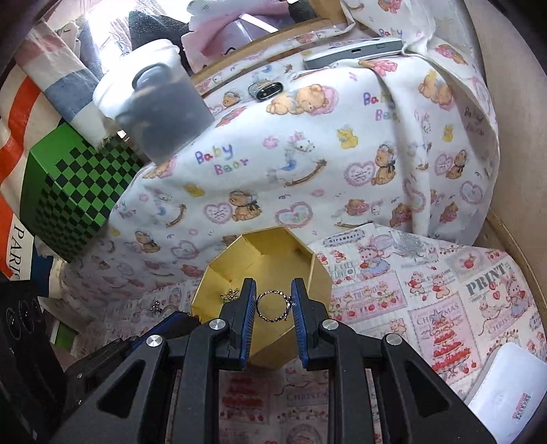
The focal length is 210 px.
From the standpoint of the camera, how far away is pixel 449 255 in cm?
14.6

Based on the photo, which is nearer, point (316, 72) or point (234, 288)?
point (316, 72)

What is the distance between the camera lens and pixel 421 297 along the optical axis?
0.132 meters

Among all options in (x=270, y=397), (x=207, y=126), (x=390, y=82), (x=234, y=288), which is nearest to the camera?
(x=390, y=82)

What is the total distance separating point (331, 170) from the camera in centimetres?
15.3

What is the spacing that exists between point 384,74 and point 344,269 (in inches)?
6.38

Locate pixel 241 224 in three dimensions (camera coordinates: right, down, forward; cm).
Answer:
(-3.1, -0.6, 20.1)

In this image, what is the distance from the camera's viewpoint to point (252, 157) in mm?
143

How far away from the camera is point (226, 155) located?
14.2 centimetres

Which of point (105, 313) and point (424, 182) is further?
point (105, 313)

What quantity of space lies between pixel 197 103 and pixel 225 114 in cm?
2.8

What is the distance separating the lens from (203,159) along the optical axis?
0.144 meters

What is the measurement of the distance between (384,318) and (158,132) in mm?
236

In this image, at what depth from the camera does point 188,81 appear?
0.139m

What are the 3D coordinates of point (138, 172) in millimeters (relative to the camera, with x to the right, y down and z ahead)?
(-156, -66, 200)

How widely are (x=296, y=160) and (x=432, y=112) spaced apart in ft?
0.400

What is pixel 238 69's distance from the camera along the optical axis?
18.1cm

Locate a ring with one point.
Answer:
(274, 305)
